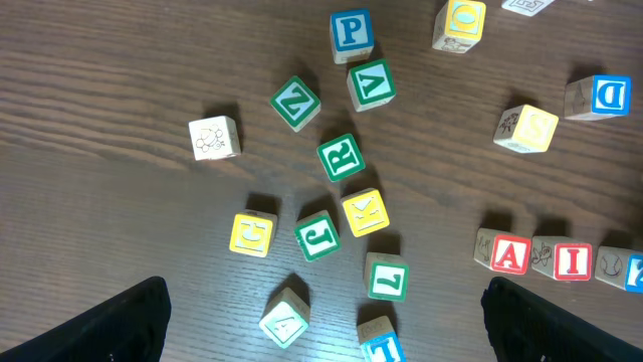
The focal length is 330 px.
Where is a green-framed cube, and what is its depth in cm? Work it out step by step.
Position in the image: (295, 102)
Edges: (281, 88), (311, 119)
Span in pixels = sqrt((311 - 281)^2 + (119 - 88)^2) = 43 px
Real span: about 3.3 cm
Distance from the camera = focal length * real span / span in pixels = 330 * 3.3 / 43 = 25.3 cm
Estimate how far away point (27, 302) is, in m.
0.287
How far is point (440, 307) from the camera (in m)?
0.290
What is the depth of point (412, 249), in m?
0.288
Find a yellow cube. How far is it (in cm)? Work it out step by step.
Position in the image: (363, 204)
Edges: (358, 192), (372, 231)
Span in pixels = sqrt((372 - 358)^2 + (231 - 192)^2) = 41 px
Real span: about 3.3 cm
Distance from the camera = focal length * real span / span in pixels = 330 * 3.3 / 41 = 26.6 cm
